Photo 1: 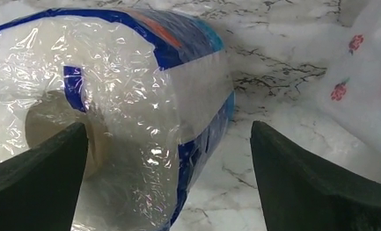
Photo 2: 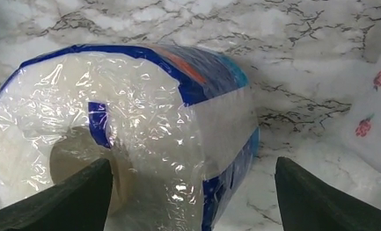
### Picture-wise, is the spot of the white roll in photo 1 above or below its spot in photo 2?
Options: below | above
above

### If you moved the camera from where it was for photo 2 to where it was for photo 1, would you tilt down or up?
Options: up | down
down

